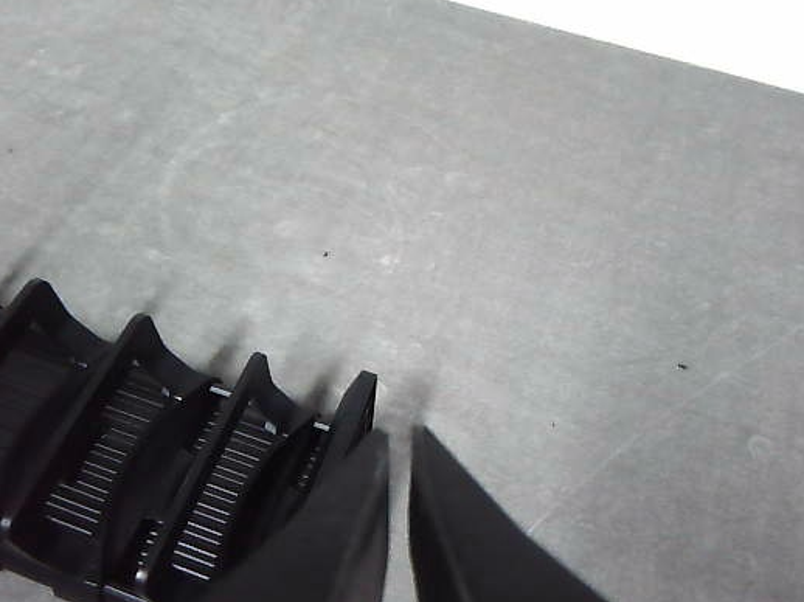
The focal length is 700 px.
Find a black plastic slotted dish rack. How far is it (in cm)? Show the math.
Position in the image: (86, 498)
Edge pixels: (52, 587), (133, 318)
Size in the image = √((133 - 52)² + (587 - 318)²) = 281 px
True size ≈ 12.2 cm
Depth = focal length · true size / size in the image = 700 · 12.2 / 281 = 30.4 cm
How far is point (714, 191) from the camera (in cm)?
50.1
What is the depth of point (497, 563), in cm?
7.7
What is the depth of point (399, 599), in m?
0.33
